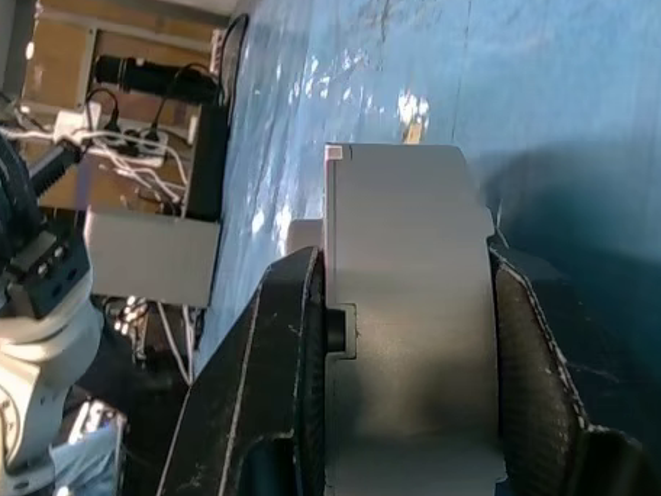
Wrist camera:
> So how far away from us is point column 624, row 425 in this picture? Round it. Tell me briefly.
Depth: 6 centimeters.
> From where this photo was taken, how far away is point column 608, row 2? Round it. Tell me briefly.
Roughly 11 centimeters from the viewpoint.
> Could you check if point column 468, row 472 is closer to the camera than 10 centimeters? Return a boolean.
True
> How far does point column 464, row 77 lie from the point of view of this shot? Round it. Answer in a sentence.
Point column 464, row 77 sits about 17 centimeters away.
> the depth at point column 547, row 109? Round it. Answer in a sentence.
Its depth is about 12 centimeters.
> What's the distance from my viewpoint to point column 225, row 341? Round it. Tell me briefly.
Maybe 7 centimeters.
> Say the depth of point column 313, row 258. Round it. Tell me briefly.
9 centimeters from the camera.
